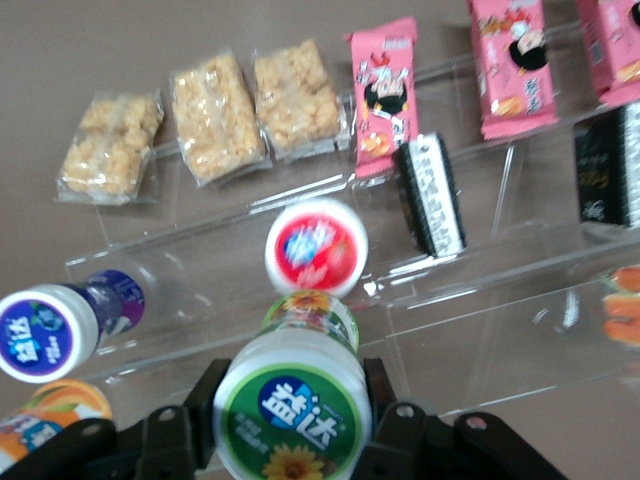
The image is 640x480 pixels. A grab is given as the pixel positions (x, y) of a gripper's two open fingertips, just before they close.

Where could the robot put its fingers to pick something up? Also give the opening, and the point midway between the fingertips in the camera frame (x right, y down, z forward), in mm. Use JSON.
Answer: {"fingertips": [[386, 211], [461, 192]], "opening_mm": 51, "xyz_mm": [67, -26, 259]}

